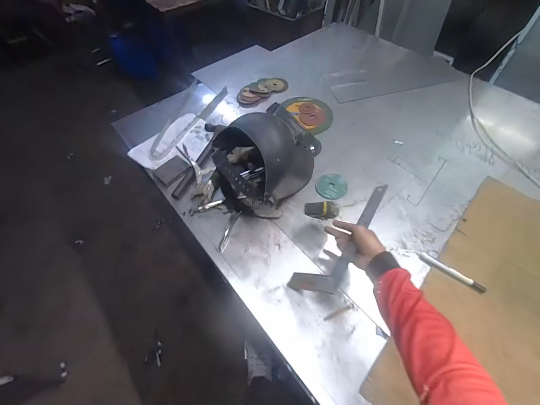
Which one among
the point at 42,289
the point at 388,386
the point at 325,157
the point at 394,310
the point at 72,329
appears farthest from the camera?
the point at 42,289

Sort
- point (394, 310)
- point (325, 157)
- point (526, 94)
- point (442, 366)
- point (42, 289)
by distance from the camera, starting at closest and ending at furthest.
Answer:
point (442, 366), point (394, 310), point (325, 157), point (526, 94), point (42, 289)

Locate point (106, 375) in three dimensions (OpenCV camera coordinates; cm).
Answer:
(-77.8, 82.4, 124.1)

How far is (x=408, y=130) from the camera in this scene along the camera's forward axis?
0.892 metres

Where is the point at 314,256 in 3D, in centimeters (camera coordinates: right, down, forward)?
(11.4, 13.6, 66.0)

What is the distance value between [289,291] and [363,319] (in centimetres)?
17.2

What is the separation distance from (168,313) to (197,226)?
0.857 m

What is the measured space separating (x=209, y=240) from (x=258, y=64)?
0.859m

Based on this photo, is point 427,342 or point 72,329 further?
point 72,329

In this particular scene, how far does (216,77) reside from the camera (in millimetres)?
1091

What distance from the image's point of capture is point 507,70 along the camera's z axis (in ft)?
3.772

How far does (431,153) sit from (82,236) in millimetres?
1955

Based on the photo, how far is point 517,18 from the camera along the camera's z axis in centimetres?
112.8

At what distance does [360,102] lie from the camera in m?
0.973

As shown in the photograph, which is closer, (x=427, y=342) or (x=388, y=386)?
(x=427, y=342)

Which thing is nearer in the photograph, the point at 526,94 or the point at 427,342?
the point at 427,342

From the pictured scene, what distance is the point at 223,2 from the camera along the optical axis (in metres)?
1.779

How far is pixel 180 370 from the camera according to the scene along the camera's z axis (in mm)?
1246

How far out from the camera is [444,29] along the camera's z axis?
1.483 m

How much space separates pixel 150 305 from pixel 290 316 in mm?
1049

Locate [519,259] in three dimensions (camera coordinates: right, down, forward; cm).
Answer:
(57.6, 13.1, 60.0)

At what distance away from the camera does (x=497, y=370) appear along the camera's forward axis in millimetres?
518

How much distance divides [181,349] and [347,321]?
1.040 meters
